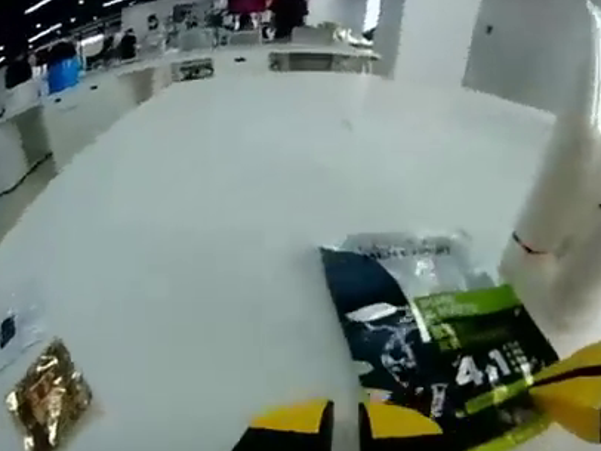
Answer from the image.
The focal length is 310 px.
How far back from the lens is the spot at x=156, y=33? A rough figure will do. Spell it out.
=> three hundred eighty-eight centimetres
Which is farther out, the spot at x=505, y=114 or the spot at x=480, y=87?
=> the spot at x=480, y=87
Who's closer to the camera, the spot at x=234, y=12 or the spot at x=191, y=399?
=> the spot at x=191, y=399
